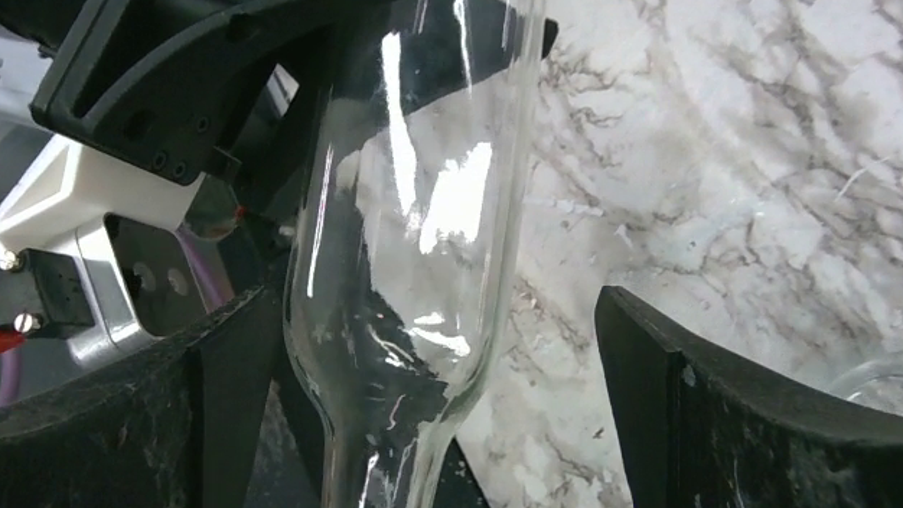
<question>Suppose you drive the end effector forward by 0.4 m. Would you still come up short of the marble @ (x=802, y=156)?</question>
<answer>Nope.</answer>
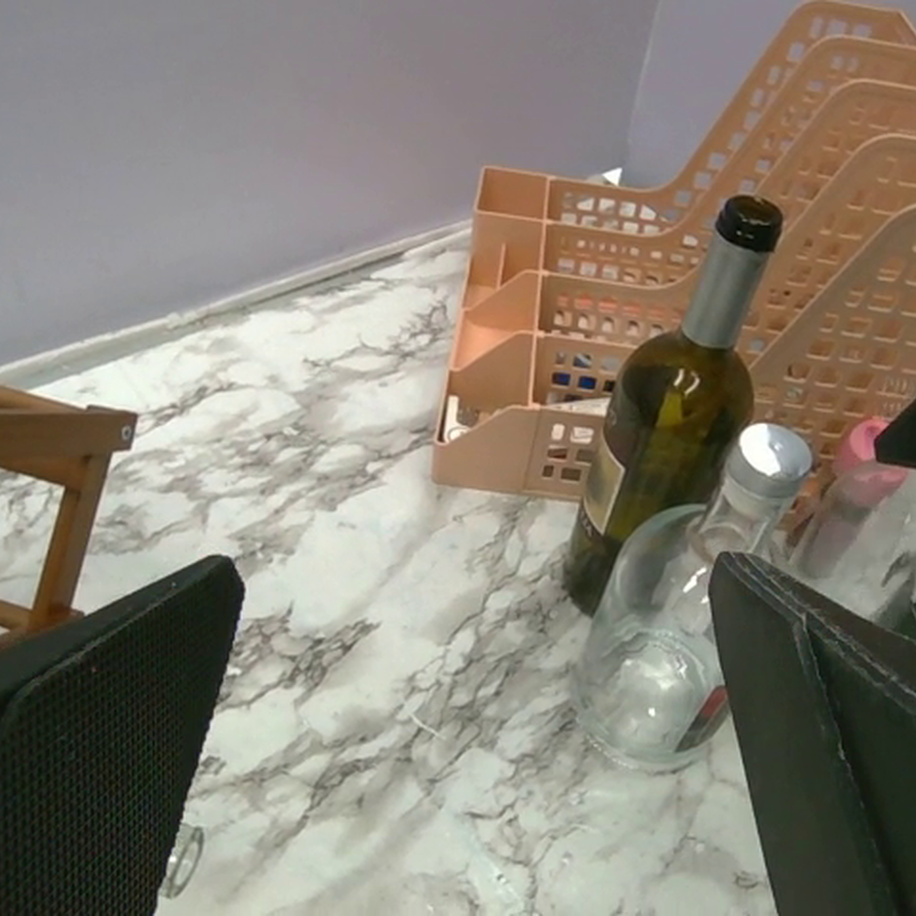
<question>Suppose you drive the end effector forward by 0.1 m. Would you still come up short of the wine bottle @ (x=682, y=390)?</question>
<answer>Yep.</answer>
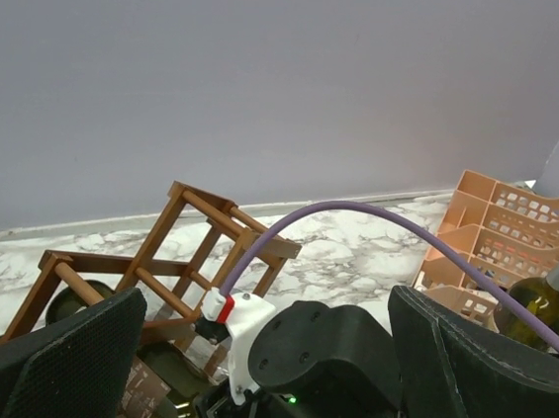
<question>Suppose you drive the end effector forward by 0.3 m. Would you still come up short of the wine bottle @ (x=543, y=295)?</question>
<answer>Nope.</answer>
